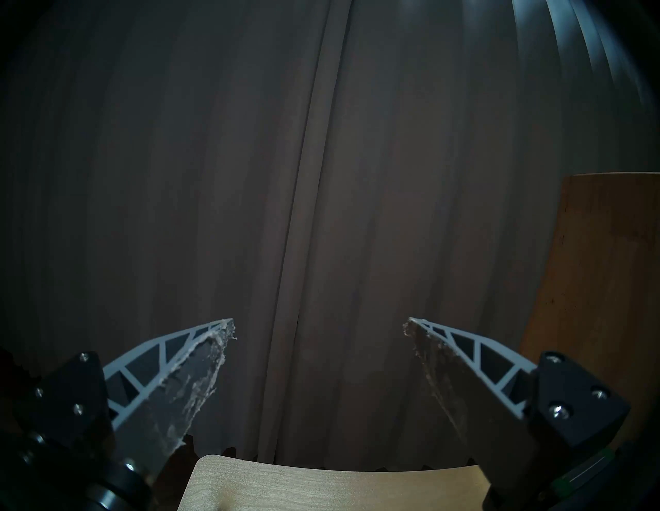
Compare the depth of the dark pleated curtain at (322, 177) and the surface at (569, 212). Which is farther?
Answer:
The dark pleated curtain at (322, 177) is more distant.
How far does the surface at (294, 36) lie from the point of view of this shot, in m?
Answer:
That's 0.676 m.
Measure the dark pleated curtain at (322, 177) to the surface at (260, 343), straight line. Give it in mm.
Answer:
570 mm or so.
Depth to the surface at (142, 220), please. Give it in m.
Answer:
Roughly 0.732 m.
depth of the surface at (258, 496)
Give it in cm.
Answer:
Looks like 21.4 cm.
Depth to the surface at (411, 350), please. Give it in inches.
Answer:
That's 33.6 in.
